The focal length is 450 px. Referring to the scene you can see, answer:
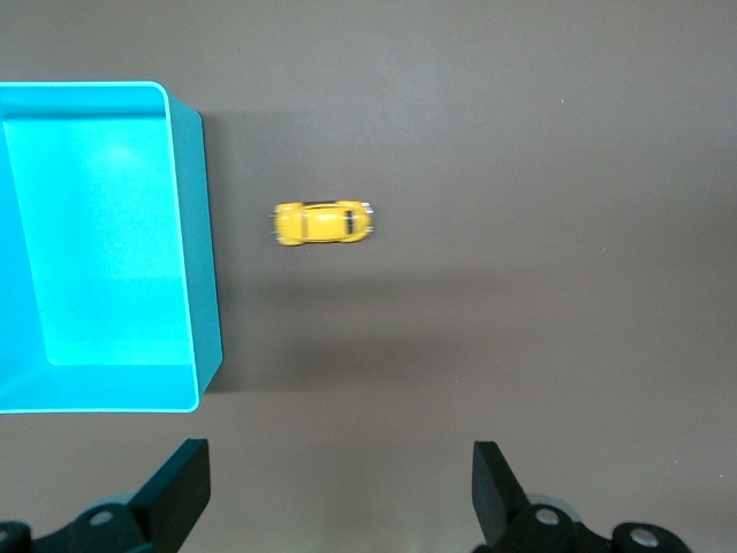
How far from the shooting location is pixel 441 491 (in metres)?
0.599

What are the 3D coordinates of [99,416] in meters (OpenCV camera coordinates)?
(-0.356, 0.176, 0.578)

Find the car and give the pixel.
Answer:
[321, 222]

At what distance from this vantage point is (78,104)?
45.5 cm

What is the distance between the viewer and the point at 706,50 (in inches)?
18.43

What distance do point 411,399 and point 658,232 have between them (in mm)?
353

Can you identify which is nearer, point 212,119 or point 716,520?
point 212,119

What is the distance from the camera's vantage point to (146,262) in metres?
0.529

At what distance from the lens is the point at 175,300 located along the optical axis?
53.9cm

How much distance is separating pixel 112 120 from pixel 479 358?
0.507m

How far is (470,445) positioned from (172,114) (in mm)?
512

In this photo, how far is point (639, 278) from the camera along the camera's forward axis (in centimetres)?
52.7

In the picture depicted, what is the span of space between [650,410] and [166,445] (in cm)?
63.2

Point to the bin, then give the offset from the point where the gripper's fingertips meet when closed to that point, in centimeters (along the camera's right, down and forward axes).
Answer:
(195,229), offset (-17.2, -11.6, 29.6)

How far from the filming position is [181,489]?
0.418ft

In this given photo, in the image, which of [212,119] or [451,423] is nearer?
[212,119]

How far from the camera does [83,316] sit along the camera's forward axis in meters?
0.544

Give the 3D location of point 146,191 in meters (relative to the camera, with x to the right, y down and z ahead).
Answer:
(-0.259, -0.103, 0.510)

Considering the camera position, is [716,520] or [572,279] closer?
[572,279]
